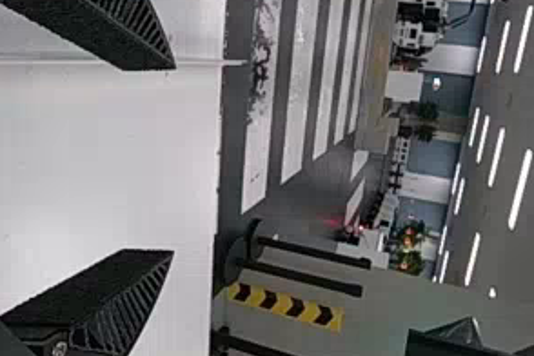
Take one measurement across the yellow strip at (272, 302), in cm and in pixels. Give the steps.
Physical size ≈ 79.5 cm
Endpoints: (227, 291), (343, 321)
Apparent size = √((343 - 227)² + (321 - 291)²) = 120 px
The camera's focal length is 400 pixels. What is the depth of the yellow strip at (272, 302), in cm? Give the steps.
Distance = focal length × physical size / apparent size = 400 × 79.5 / 120 = 265.0 cm
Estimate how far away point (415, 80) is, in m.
8.52
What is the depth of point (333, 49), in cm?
424.8
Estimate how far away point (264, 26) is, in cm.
250.4
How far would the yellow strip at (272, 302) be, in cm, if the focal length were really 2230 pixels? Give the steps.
Distance = focal length × physical size / apparent size = 2230 × 79.5 / 120 = 1477.4 cm
